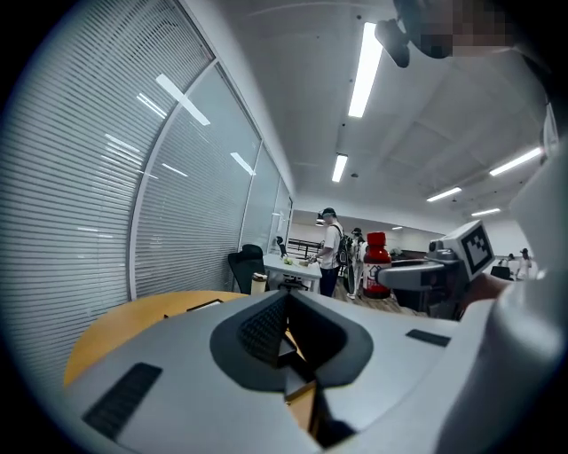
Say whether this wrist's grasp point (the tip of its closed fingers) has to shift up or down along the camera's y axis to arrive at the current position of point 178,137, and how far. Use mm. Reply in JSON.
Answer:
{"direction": "up", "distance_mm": 575}

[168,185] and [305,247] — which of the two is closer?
[168,185]

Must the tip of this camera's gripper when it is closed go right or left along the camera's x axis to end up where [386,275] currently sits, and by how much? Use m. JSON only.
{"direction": "right", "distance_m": 0.129}

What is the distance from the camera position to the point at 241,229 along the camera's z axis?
4.919ft

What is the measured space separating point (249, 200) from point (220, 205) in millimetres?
519

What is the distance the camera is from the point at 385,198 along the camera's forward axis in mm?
3978

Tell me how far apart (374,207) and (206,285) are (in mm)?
4985

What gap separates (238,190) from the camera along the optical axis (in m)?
1.317

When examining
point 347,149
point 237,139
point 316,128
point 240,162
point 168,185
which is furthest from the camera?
point 347,149

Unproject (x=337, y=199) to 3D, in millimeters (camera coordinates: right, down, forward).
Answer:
(1779, -934, 4310)

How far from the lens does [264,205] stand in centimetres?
207.0

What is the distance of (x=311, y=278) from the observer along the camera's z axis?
5.129 feet

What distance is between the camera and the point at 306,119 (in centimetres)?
230.5

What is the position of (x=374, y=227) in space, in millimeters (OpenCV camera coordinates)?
(3730, 33, 4963)

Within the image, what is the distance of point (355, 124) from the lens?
2.207 m

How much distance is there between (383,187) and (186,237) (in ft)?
17.785

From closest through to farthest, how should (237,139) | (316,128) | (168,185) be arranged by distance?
(168,185)
(237,139)
(316,128)

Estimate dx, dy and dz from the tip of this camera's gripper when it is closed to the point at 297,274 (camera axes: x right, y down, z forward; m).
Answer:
(0.150, 0.540, 1.492)

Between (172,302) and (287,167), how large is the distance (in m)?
3.183

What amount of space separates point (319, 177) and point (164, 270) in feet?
15.059

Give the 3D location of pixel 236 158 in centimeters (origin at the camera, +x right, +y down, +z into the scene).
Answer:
(-46.8, -66.3, 117.5)

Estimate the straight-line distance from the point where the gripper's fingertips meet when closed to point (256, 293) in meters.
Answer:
0.700

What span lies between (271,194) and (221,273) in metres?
1.514

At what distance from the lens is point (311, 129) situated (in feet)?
8.455

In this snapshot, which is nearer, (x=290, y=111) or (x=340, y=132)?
(x=290, y=111)

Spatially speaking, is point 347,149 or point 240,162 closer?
point 240,162

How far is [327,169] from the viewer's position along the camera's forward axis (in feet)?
12.722
